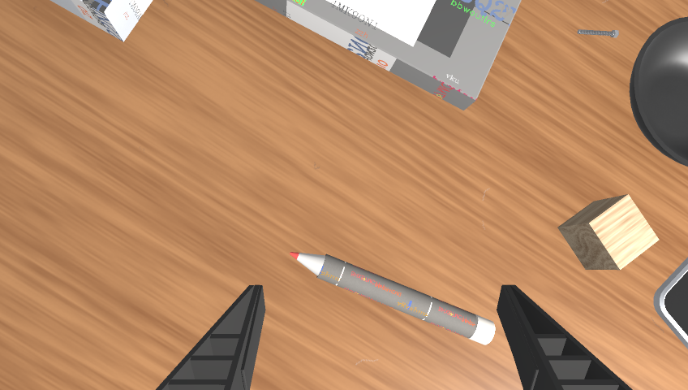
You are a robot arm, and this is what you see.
In the wrist camera image, pointing straight at the bolt requires the gripper to move up.
Relative to the end effector, the block at pixel (608, 233) falls on the right.
The fingertips would draw even with the marker after a forward move of 0.088 m.
For the fingertips to be even with the bolt, the arm must advance 0.222 m.
